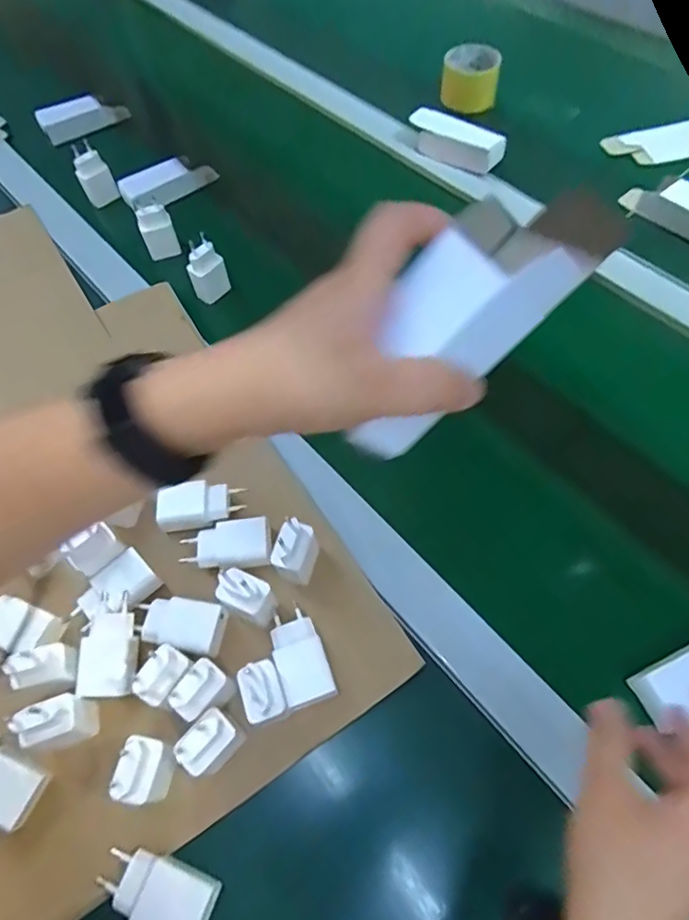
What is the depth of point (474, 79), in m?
0.82
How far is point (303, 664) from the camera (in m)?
0.43
